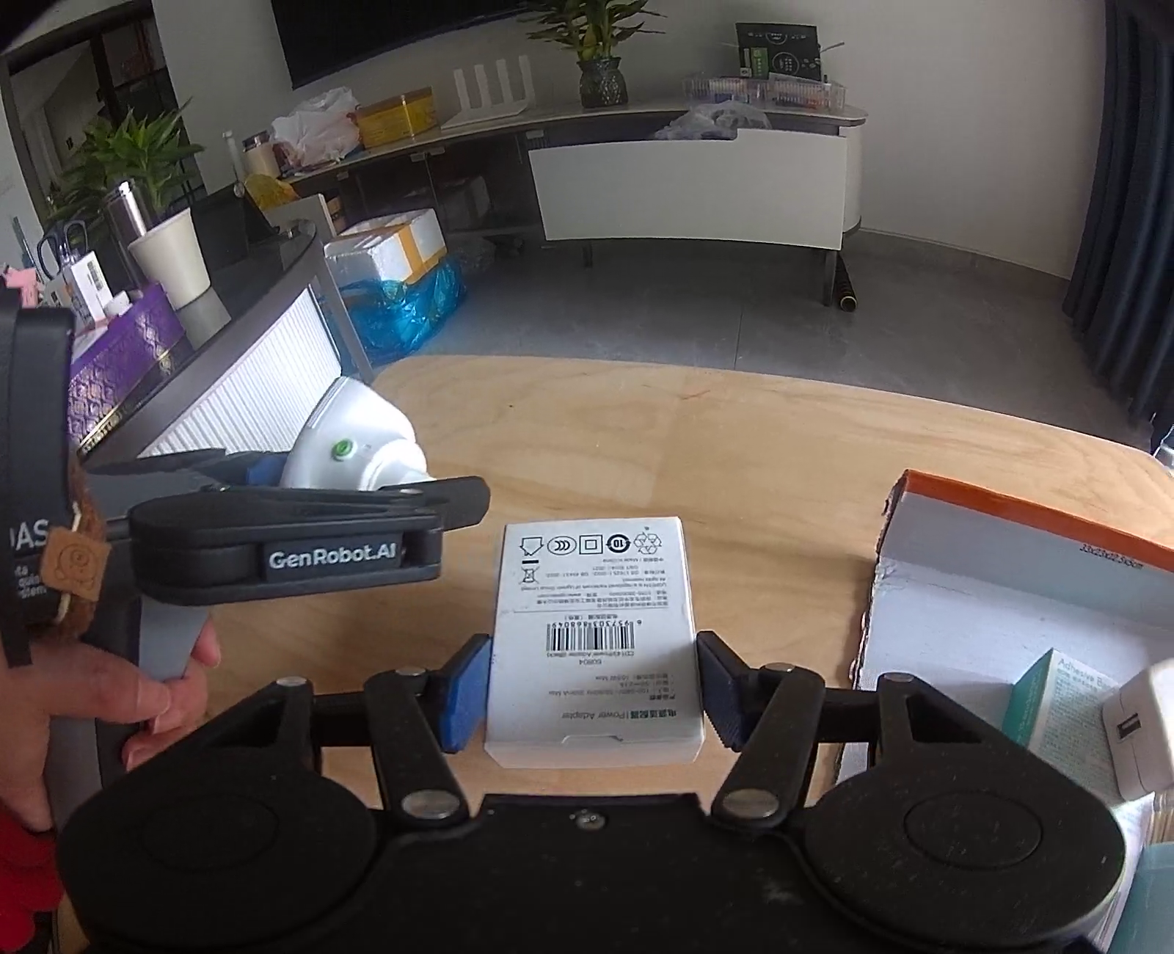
Prompt: What would you say the width of the white power adapter box seen at (593, 677) is (centimeters)? Reply in plain English.
Response: The width of the white power adapter box seen at (593, 677) is 4.8 cm.

